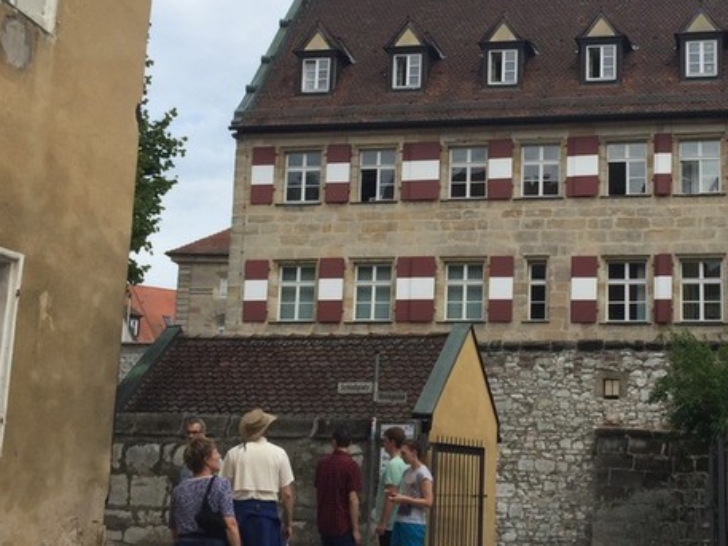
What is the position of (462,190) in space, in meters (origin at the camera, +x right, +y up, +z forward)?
(2.36, 1.98, 35.04)

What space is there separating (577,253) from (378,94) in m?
6.78

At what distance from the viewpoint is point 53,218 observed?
10.7 m

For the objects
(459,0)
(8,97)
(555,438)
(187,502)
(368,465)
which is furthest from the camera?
(459,0)

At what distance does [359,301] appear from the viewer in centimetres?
3534

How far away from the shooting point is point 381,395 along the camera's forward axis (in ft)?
61.7

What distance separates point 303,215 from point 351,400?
17246 millimetres

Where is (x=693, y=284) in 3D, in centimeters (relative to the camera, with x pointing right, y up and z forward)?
(747, -26, 3288)

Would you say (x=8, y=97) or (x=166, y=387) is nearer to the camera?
(x=8, y=97)

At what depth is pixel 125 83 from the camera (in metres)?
11.9

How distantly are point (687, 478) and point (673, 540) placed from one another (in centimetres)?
97

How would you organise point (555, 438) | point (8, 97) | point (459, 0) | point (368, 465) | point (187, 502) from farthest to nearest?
1. point (459, 0)
2. point (555, 438)
3. point (368, 465)
4. point (8, 97)
5. point (187, 502)

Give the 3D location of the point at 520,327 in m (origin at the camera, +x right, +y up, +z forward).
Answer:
(3.60, -1.25, 33.78)

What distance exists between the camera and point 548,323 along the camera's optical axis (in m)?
33.7

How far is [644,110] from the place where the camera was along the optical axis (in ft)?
111

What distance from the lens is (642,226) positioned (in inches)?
1311

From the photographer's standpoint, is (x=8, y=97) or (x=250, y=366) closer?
(x=8, y=97)

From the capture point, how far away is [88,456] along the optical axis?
1131 cm

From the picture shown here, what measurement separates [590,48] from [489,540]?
16992mm

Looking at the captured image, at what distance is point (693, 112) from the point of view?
33.3 m

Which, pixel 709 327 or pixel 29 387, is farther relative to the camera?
pixel 709 327

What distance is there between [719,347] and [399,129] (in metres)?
10.4

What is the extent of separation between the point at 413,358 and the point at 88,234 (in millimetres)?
8752
